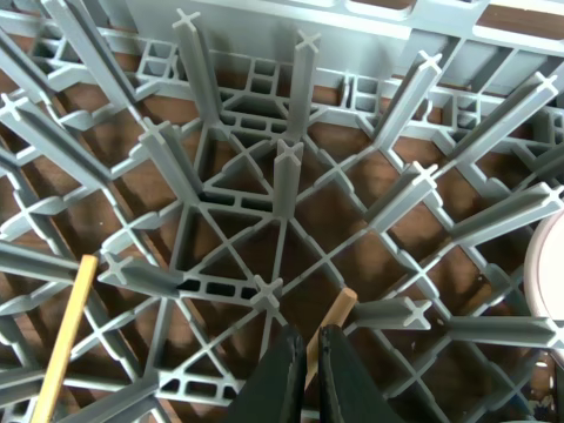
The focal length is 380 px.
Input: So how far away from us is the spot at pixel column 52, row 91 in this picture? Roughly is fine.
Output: 24 centimeters
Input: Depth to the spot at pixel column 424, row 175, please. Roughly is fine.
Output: 14 centimeters
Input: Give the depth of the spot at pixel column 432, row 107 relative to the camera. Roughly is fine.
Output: 25 centimeters
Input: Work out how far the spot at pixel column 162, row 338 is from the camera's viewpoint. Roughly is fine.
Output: 20 centimeters
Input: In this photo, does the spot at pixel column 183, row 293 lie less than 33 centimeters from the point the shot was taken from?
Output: yes
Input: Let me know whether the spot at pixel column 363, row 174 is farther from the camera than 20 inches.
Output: no
